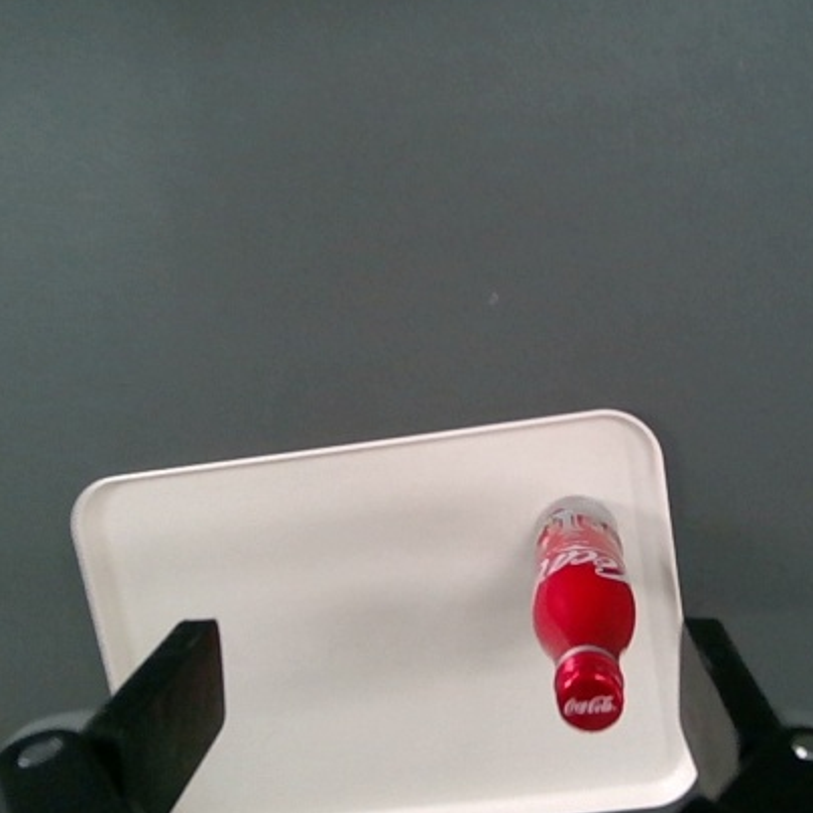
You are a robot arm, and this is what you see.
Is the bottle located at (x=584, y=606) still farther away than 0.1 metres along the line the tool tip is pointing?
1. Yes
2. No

1.

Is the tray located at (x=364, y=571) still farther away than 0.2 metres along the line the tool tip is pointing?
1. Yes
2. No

1.

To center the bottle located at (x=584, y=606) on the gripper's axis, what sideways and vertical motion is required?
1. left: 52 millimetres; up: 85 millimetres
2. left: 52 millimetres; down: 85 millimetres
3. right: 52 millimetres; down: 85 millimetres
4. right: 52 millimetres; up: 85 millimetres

3.

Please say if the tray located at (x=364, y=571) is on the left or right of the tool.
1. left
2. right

1.

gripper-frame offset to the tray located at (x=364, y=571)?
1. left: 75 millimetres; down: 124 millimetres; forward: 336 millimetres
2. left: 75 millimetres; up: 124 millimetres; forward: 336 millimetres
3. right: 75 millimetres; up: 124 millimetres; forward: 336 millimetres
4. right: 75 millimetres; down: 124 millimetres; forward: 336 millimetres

1.

